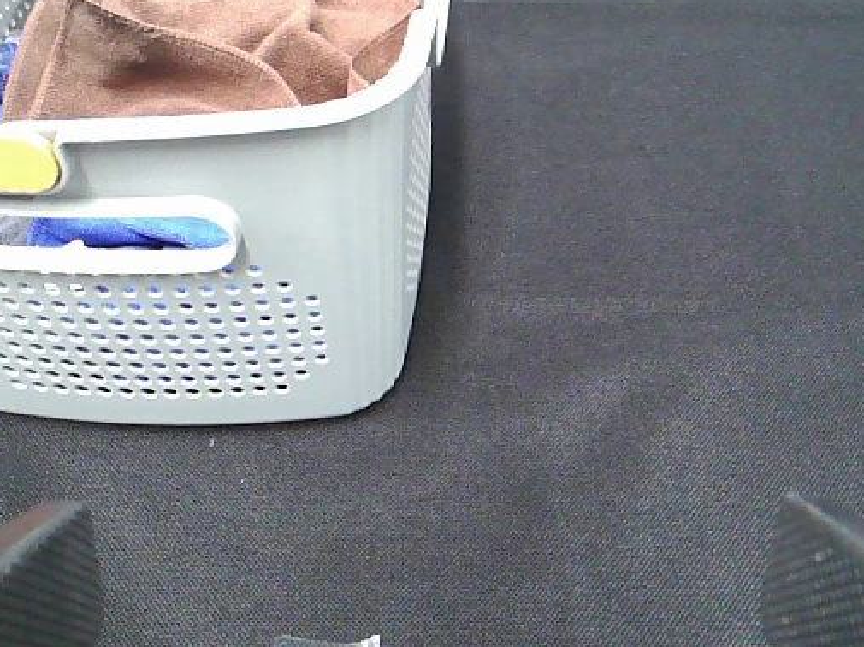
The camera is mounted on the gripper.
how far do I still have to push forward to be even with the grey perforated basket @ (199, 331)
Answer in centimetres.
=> ~23.7 cm.
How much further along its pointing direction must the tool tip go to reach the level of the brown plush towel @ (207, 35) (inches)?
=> ~16.0 in.
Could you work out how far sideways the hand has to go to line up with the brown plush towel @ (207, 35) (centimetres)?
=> Left by 12.0 cm.
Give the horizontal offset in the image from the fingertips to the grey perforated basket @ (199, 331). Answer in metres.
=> Left by 0.096 m.
